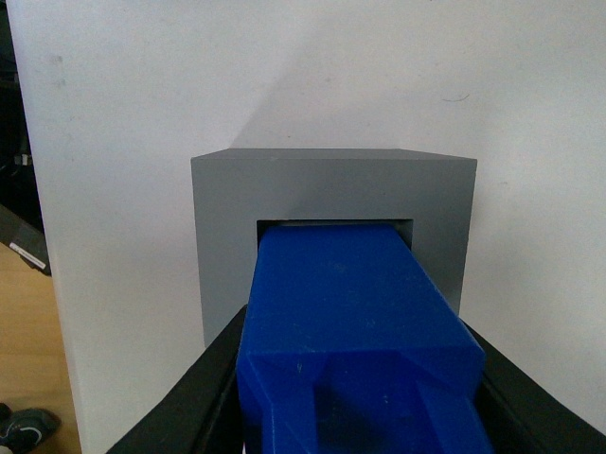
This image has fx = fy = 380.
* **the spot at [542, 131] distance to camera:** 19.7 centimeters
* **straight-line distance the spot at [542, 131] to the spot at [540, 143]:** 0.6 centimeters
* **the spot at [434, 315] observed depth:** 7.1 centimeters
